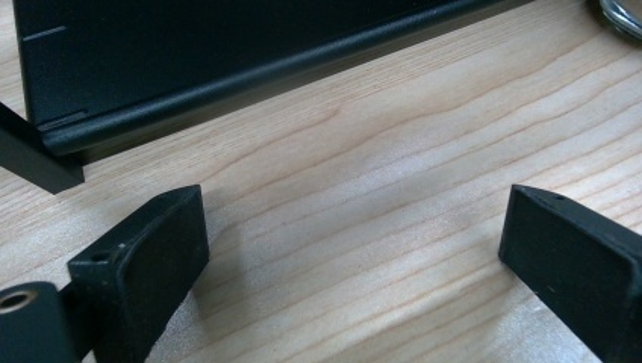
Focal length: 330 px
- less depth (the surface at (164, 58) vs the surface at (318, 294)): The surface at (318, 294)
- the surface at (53, 138) range from camera: 112 millimetres
- the surface at (96, 227) camera depth: 118 millimetres
- sensor-to-surface at (332, 230) distance: 118 millimetres
- 3D distance between the surface at (597, 200) and the surface at (318, 294): 112 millimetres
